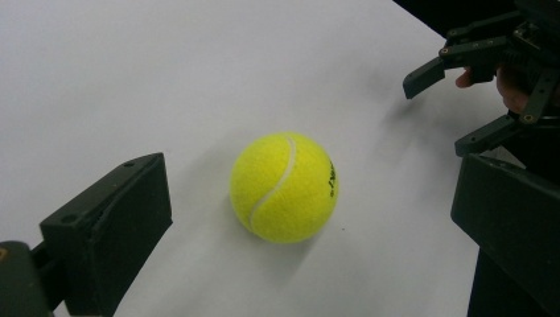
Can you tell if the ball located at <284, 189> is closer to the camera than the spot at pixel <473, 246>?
yes
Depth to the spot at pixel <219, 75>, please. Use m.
0.249m
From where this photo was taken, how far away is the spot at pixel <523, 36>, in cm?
22.4cm
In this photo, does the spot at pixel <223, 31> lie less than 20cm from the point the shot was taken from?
no
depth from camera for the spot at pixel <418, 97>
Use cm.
32.6cm
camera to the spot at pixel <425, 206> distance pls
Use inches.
10.0in
